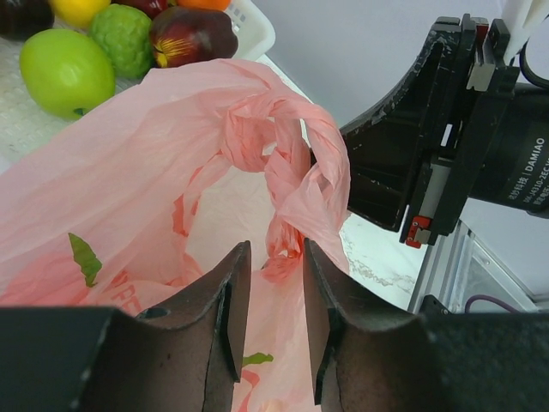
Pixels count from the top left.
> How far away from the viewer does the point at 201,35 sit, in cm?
approx. 32.2 cm
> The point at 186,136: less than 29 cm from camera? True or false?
true
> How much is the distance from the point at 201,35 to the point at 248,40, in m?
approx. 0.115 m
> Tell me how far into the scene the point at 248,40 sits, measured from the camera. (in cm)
approx. 42.2 cm
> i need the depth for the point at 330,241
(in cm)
approx. 14.8 cm
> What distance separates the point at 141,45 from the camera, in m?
approx. 0.363 m
